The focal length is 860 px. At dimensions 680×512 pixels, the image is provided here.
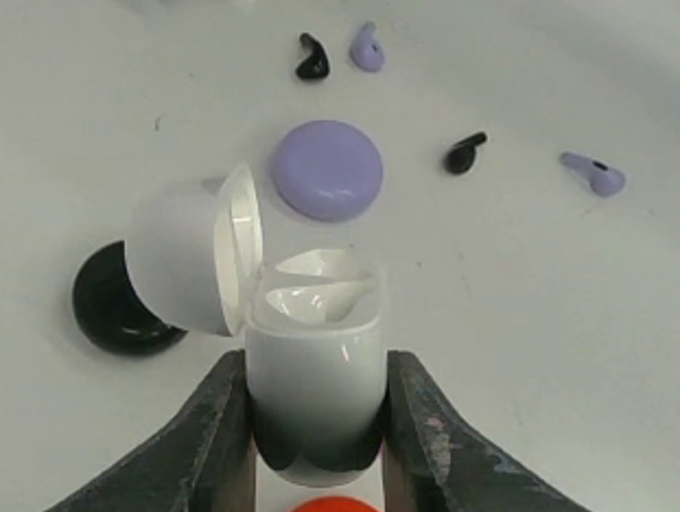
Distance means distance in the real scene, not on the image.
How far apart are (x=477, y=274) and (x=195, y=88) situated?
160 mm

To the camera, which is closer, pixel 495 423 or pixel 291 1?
pixel 495 423

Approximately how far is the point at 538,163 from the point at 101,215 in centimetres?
21.3

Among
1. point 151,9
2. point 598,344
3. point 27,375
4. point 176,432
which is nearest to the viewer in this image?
point 176,432

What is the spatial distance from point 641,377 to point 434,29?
21.3 cm

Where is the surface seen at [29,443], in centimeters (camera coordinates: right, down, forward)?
(-11.3, 6.8, 30.9)

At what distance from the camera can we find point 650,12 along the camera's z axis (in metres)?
0.506

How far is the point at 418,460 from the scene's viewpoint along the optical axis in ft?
0.317

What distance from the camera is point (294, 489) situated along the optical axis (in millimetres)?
319

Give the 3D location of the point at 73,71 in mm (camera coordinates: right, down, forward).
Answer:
(-126, -87, 401)

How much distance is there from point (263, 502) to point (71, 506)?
0.239 meters

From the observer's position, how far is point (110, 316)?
322mm

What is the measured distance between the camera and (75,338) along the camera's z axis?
33.3 centimetres

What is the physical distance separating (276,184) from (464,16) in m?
0.168

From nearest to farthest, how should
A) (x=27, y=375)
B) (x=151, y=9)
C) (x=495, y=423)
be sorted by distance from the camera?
1. (x=27, y=375)
2. (x=495, y=423)
3. (x=151, y=9)

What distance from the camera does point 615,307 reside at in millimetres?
390

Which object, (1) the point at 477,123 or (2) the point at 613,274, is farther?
(1) the point at 477,123

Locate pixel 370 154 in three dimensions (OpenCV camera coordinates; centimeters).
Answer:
(1.4, -4.6, 38.5)

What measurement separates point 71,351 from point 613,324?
0.234m

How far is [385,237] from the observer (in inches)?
15.19

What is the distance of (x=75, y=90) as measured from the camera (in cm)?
39.6

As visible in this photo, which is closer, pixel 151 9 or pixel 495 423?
pixel 495 423

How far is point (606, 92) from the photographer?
1.515 feet
